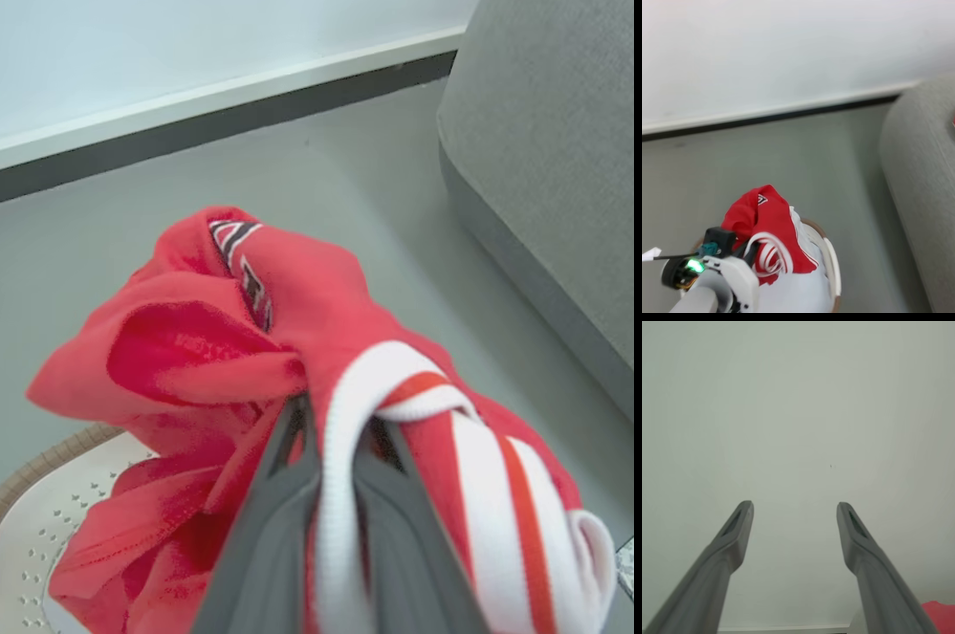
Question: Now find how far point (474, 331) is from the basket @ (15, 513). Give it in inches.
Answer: approx. 17.6in

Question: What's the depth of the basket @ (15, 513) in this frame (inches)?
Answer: approx. 10.9in

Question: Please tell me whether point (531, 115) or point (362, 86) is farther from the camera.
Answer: point (362, 86)

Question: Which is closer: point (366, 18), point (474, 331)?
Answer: point (474, 331)

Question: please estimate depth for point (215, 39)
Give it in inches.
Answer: approx. 22.1in

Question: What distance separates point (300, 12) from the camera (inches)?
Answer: approx. 23.1in

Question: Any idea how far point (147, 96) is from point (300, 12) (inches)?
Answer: approx. 7.6in

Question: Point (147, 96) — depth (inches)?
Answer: approx. 22.5in

